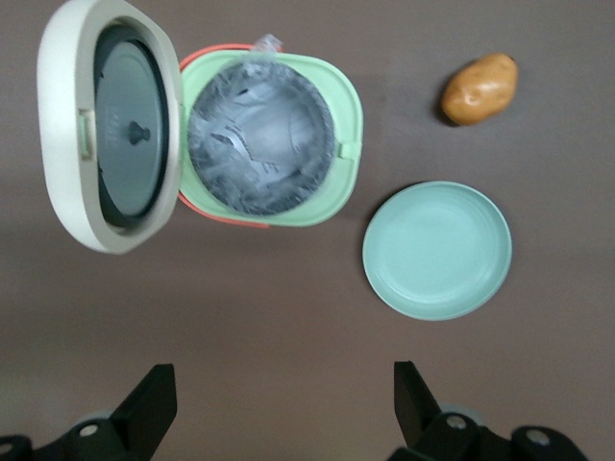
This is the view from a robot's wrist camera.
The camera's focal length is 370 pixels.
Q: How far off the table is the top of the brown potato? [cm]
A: It reaches 6 centimetres.
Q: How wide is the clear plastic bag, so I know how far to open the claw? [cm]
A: Just about 14 centimetres.
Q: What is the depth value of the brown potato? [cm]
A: Approximately 42 centimetres.
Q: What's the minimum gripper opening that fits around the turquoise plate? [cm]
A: Close to 20 centimetres.
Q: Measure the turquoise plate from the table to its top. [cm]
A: Its top is 2 centimetres up.
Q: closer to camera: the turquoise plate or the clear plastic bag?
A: The nearer one is the clear plastic bag.
